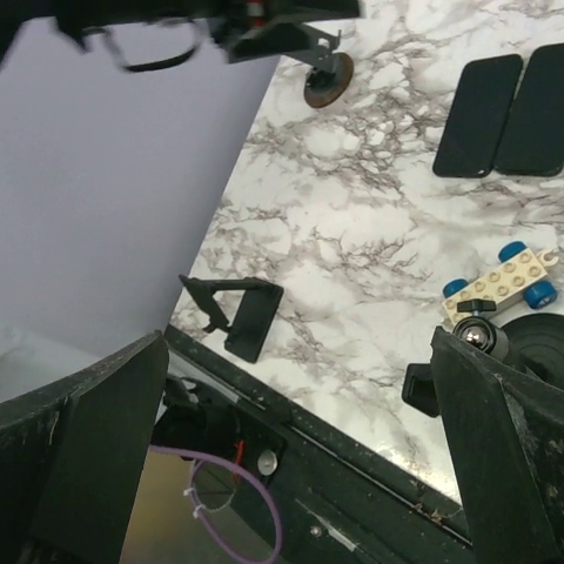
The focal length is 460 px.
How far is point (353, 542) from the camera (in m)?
0.467
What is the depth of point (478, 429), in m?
0.106
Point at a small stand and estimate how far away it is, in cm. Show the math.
Location: (255, 316)
Opposite edges: (189, 294), (270, 326)
Size in the image = sqrt((270 - 189)^2 + (326 - 294)^2) = 87 px
Physical size: about 11.6 cm
Distance = focal length * physical size / size in the image = 460 * 11.6 / 87 = 61.3 cm
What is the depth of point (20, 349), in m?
0.380
